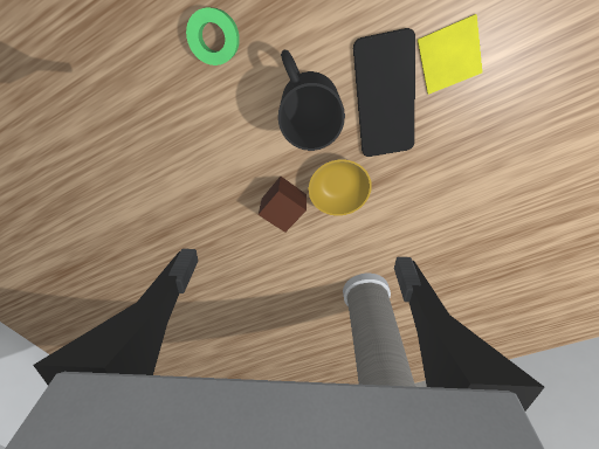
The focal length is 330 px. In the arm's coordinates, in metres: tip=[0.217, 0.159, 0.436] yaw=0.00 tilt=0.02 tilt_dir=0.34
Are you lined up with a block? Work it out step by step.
Block: pixel (283, 205)
Going straight down, the gripper lands at: (300, 93)
Offset right in the image ≈ -0.021 m
Offset up in the image ≈ -0.147 m
Image right, in the arm's axes = (cos(yaw), sin(yaw)) = (cos(0.00), sin(0.00)) = (1.000, 0.000)
Image up, in the arm's axes = (-sin(yaw), cos(yaw)) = (0.000, 1.000)
Move = offset right * image right + offset up * image up = -0.021 * (1.000, 0.000) + (-0.147) * (0.000, 1.000) = (-0.021, -0.147) m
Target = tip + move = (0.217, 0.159) + (-0.021, -0.147) = (0.196, 0.012) m
Distance to move = sqrt((-0.021)^2 + (-0.147)^2) = 0.148 m
Lined up (within 0.02 m)? 0.148 >= 0.02, so no
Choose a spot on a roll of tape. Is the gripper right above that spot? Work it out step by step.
Roll of tape: pixel (198, 40)
Going straight down, the gripper lands at: (300, 93)
Offset right in the image ≈ -0.125 m
Offset up in the image ≈ 0.061 m
Image right, in the arm's axes = (cos(yaw), sin(yaw)) = (cos(0.00), sin(0.00)) = (1.000, 0.000)
Image up, in the arm's axes = (-sin(yaw), cos(yaw)) = (0.000, 1.000)
Move = offset right * image right + offset up * image up = -0.125 * (1.000, 0.000) + 0.061 * (0.000, 1.000) = (-0.125, 0.061) m
Target = tip + move = (0.217, 0.159) + (-0.125, 0.061) = (0.092, 0.220) m
Distance to move = sqrt((-0.125)^2 + 0.061^2) = 0.139 m
Lined up (within 0.02 m)? 0.139 >= 0.02, so no
